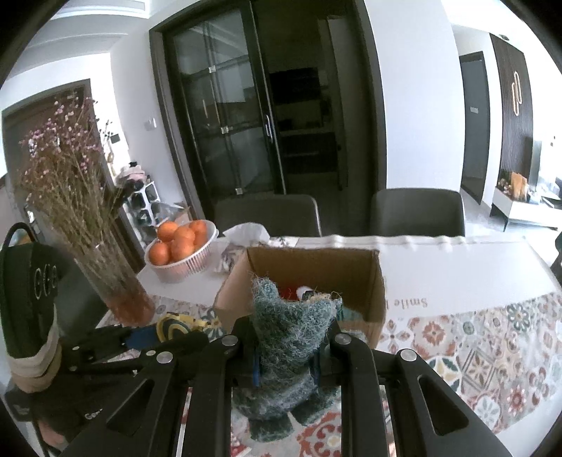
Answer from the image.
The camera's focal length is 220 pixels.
Q: the point at (231, 136) or the point at (344, 210) nearer to camera
A: The point at (231, 136) is closest.
Q: What distance is the point at (159, 185) from the camera at? No need to be exact.
A: Roughly 1.6 metres.
Q: From this vantage point, how far off is the point at (193, 140)? No need to be exact.
A: Around 1.5 metres.
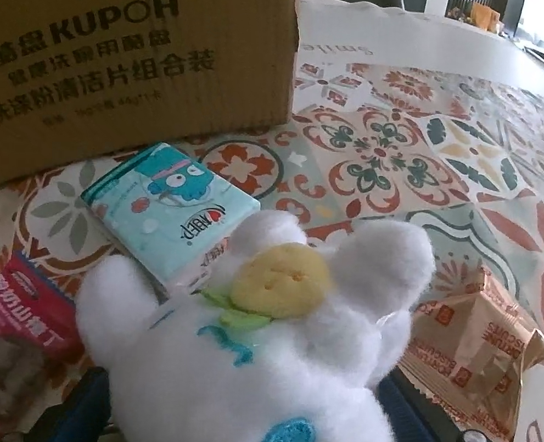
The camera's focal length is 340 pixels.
Q: the point at (169, 241) or the point at (80, 265) nearer to camera
A: The point at (169, 241) is closest.
Q: What distance is the point at (160, 140) from the camera at? No need to be exact.
A: Roughly 0.2 metres.
Q: From this vantage point, how far off is the point at (447, 108)? No need to be exact.
A: Around 0.3 metres.
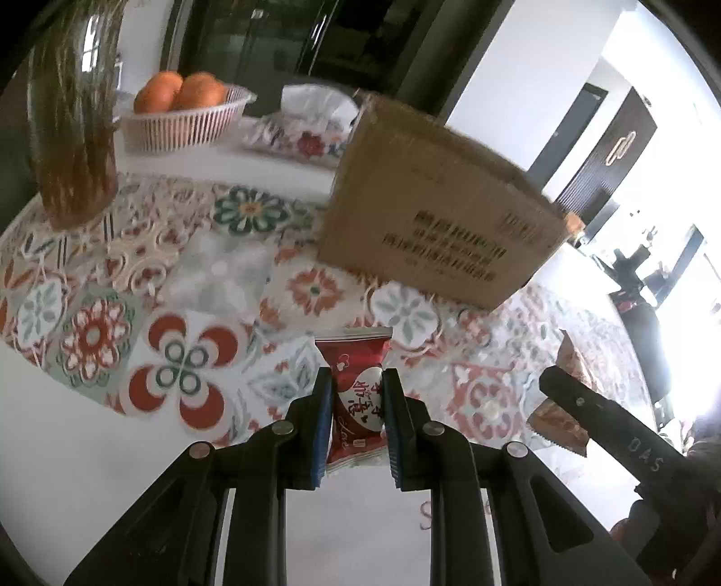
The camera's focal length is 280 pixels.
Q: the point at (385, 286) or the point at (301, 152) nearer to camera
A: The point at (385, 286) is closest.
Q: What distance is the point at (225, 209) from the camera at? No need to be exact.
A: Roughly 0.3 metres.
Q: From this vantage point, how far off is the point at (420, 83)? No need to be exact.
A: Around 1.1 metres.
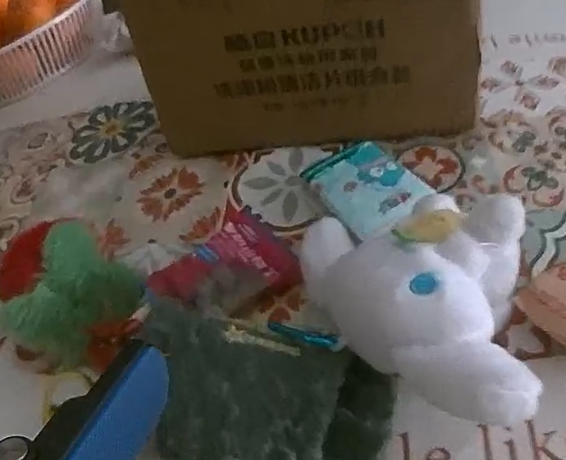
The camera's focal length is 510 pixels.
Q: the point at (269, 451) or the point at (409, 401) nearer to camera
A: The point at (269, 451) is closest.
Q: What distance is the point at (420, 3) from the camera at? No need to be exact.
A: Roughly 0.3 metres.
Q: From this vantage point, how far off is the point at (517, 46)? No need to be exact.
A: Around 0.4 metres.
